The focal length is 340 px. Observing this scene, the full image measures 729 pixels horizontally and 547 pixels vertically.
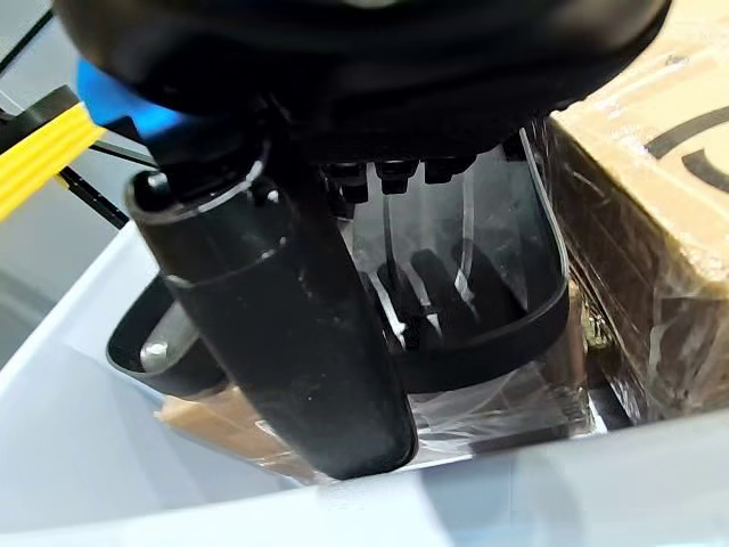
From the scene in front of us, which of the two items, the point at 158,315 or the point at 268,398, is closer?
the point at 268,398

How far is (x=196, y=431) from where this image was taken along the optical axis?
0.25 m

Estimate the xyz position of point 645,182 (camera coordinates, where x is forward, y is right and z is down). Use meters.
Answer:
(0.131, 0.107, -0.038)

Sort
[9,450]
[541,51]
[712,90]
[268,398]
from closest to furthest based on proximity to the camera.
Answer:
[541,51] < [268,398] < [712,90] < [9,450]

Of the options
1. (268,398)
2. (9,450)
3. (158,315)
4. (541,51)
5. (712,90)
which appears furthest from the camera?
(158,315)

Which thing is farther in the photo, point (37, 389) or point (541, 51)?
point (37, 389)

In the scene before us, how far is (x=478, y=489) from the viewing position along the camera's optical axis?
0.09 metres

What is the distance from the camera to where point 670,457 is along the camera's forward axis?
0.252 ft

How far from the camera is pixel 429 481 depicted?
0.292ft

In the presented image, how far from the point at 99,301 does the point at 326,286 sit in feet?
1.05

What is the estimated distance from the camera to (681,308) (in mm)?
121

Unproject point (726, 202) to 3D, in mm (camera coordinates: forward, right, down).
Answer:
(113, 120, -27)

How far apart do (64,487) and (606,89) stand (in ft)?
1.30

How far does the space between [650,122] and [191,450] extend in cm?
36.7

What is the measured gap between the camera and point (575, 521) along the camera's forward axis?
8.2 cm

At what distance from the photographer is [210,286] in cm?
5.8

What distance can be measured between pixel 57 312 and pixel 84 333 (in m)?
0.03

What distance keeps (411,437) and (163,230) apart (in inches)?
3.10

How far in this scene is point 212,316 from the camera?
6.1 centimetres

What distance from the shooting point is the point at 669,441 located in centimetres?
7.8

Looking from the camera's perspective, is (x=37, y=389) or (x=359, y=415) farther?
(x=37, y=389)

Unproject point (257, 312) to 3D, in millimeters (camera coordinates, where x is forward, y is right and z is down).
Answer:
(61, -19, 5)
